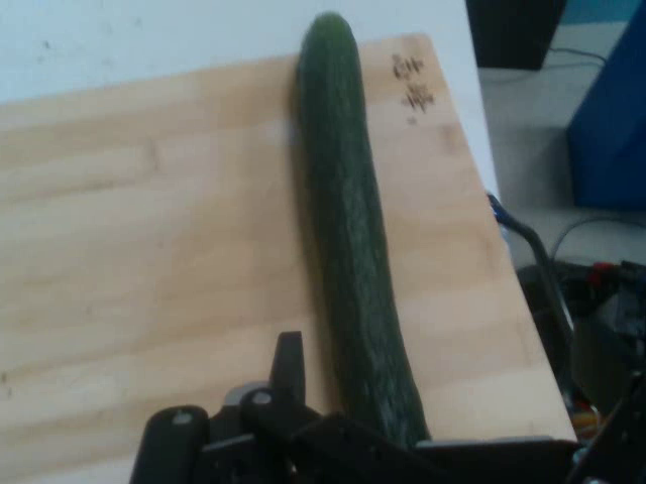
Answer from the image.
3D distance between the spot at pixel column 103, row 170 and the spot at pixel column 91, row 112 (m) ... 0.041
the spot at pixel column 245, row 294 camera range (m) ... 0.303
the spot at pixel column 174, row 198 depth value (m) ... 0.325
